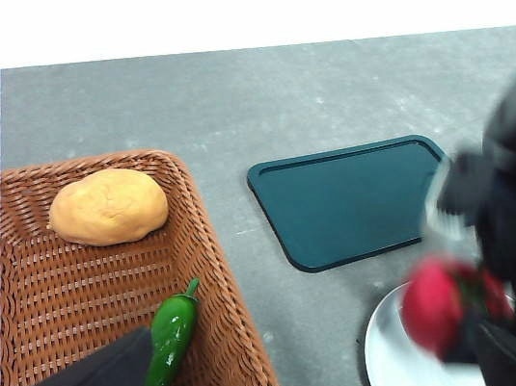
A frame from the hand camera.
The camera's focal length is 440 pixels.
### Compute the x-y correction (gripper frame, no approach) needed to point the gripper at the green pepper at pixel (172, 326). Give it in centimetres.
10.9 left and 11.2 down

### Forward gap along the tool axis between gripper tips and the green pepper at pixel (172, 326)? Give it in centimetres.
18.0

